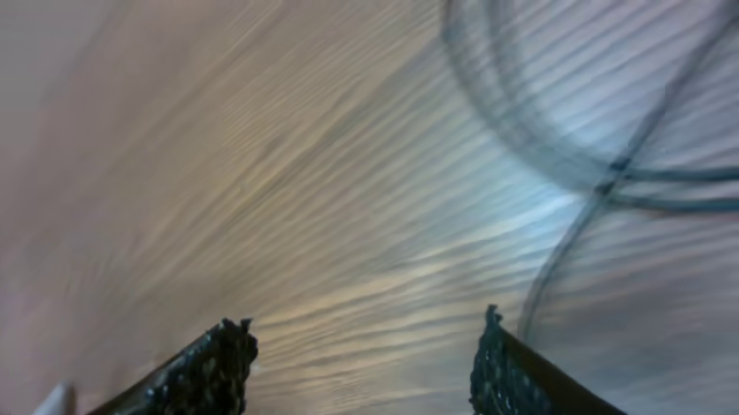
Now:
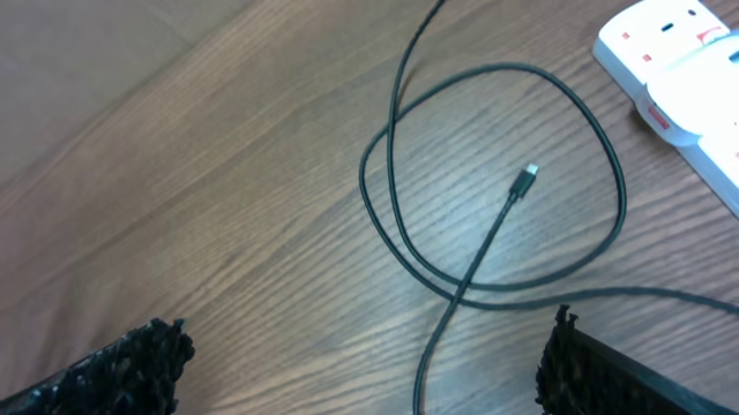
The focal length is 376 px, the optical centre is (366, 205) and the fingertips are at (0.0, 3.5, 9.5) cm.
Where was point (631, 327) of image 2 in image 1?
out of view
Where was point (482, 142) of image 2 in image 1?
out of view
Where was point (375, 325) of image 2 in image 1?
[462, 235]
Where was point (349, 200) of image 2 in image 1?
[429, 52]
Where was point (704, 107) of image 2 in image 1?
out of view
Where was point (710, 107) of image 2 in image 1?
out of view
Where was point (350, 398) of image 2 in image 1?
[422, 333]
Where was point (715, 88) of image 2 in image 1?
out of view
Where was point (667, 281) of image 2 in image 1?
out of view
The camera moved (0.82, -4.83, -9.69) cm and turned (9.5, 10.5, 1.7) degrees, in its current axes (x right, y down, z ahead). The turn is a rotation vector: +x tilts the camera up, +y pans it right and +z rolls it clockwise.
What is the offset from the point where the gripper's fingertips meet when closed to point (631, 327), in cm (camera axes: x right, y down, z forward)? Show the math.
Same point in image 1: out of view, so can't triangulate
Estimated depth: about 25.4 cm
Right of the camera: about 18.1 cm
Down from the camera: about 8.4 cm
Offset = (right, down, depth) - fingertips = (18.1, 8.4, 25.4) - (0.0, 3.5, 9.5) = (18.1, 4.9, 15.9) cm
Between the fingers? no
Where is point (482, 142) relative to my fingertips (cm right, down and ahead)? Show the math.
Same point in image 1: out of view, so can't triangulate
Estimated depth: about 31.0 cm
Right of the camera = (x - centre x) * depth / focal length = (482 - 366) * 31.0 / 376 = 9.6 cm
Down from the camera = (y - centre y) * depth / focal length = (142 - 205) * 31.0 / 376 = -5.2 cm
Offset = (right, down, depth) - fingertips = (9.6, -5.2, 31.0) - (0.0, 3.5, 9.5) = (9.6, -8.7, 21.5) cm
Between the fingers? no
